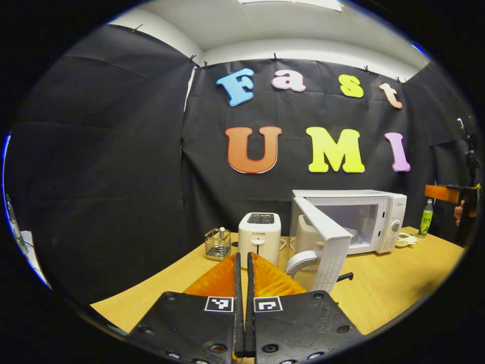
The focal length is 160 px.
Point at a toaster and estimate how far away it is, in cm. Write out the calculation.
Pixel: (258, 232)
Opposite edges: (238, 237), (280, 239)
Apparent size = √((280 − 238)² + (239 − 237)²) = 42 px
True size ≈ 10.9 cm
Depth = focal length × true size / apparent size = 160 × 10.9 / 42 = 41.5 cm
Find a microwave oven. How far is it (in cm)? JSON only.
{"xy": [371, 215], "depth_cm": 42.3}
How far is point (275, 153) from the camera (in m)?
0.816
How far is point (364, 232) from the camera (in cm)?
45.5
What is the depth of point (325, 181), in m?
0.769
